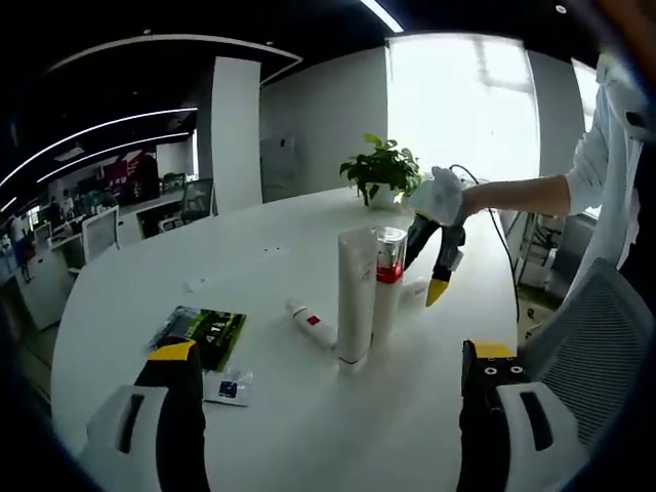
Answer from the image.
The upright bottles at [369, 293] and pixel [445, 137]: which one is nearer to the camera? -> The upright bottles at [369, 293]
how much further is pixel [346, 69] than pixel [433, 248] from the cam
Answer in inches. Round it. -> 64 in
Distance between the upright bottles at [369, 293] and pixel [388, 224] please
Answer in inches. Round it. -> 24 in
